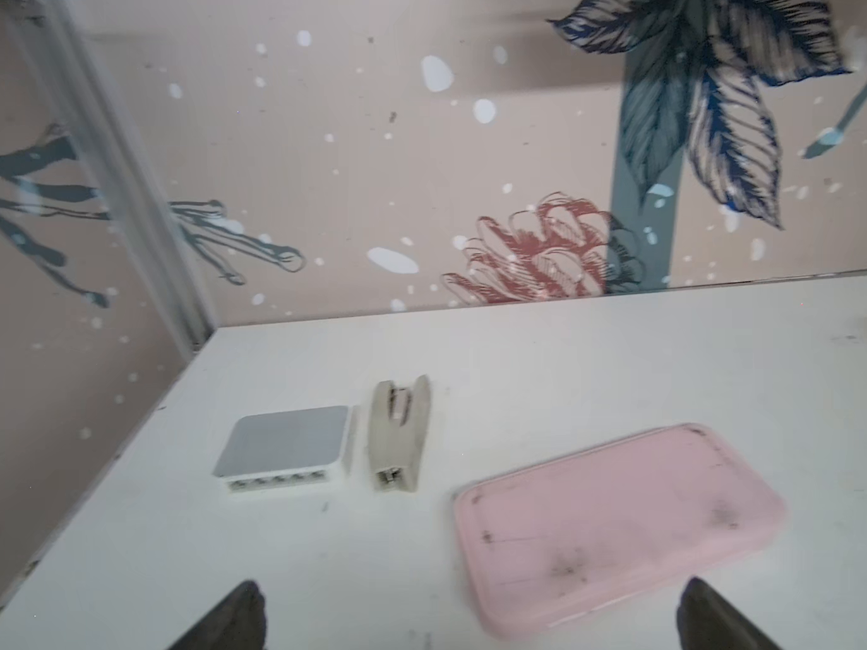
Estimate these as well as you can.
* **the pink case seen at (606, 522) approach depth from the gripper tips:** 0.129 m.
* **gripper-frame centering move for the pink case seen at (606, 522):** Right by 0.089 m; down by 0.118 m.
